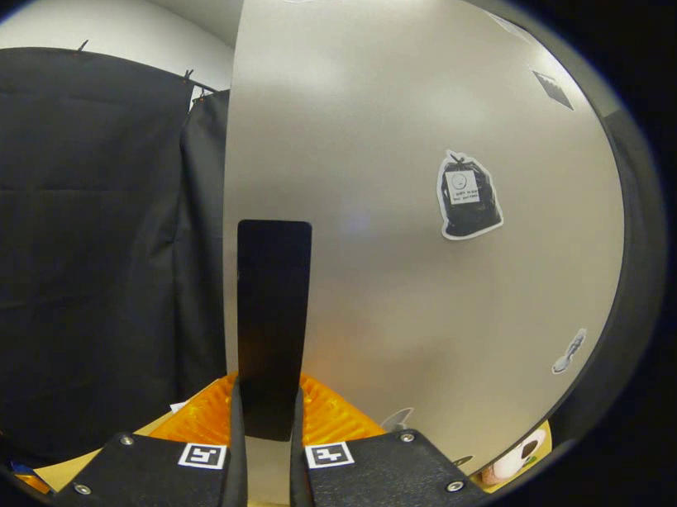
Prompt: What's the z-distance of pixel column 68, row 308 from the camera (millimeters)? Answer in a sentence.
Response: In camera coordinates, pixel column 68, row 308 has a depth of 421 mm.

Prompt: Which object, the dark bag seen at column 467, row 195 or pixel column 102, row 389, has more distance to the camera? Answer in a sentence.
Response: Of the dark bag seen at column 467, row 195 and pixel column 102, row 389, the more distant from the viewpoint is pixel column 102, row 389.

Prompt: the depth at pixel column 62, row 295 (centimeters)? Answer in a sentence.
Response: The distance from the camera to pixel column 62, row 295 is 40.8 cm.

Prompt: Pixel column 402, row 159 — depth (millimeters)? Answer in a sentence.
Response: The distance between the lens and pixel column 402, row 159 is 134 mm.

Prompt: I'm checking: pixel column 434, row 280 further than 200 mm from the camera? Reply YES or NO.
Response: NO

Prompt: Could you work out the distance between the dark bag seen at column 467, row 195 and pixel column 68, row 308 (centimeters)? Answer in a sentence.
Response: The straight-line distance between the dark bag seen at column 467, row 195 and pixel column 68, row 308 is 86.4 cm.

